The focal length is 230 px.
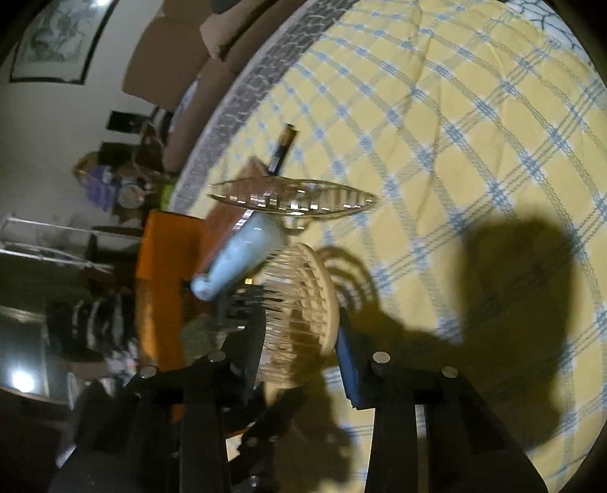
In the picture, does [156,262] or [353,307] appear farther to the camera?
[156,262]

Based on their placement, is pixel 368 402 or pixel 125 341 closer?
pixel 368 402

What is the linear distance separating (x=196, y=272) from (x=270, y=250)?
98 millimetres

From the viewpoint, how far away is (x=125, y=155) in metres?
1.336

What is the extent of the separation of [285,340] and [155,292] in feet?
0.598

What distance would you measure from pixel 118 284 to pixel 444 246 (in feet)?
4.025

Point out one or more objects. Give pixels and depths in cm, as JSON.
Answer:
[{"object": "gold hair clip", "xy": [292, 199], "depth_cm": 14.9}, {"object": "hairbrush", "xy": [304, 303], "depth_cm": 11.8}]

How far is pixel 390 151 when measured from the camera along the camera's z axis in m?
0.136

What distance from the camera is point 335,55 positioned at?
0.182 meters

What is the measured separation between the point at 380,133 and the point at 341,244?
0.085 meters

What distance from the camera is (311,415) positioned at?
0.514 feet

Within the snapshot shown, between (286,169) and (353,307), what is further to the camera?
(286,169)

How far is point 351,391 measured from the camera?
7.0cm

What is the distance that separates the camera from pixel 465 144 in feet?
0.322

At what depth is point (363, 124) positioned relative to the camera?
0.154 m

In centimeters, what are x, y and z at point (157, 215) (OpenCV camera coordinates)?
(-18.7, -4.8, 26.7)

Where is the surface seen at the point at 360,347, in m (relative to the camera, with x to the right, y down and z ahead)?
(0.024, 0.038, 0.085)

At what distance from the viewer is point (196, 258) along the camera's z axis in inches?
11.10
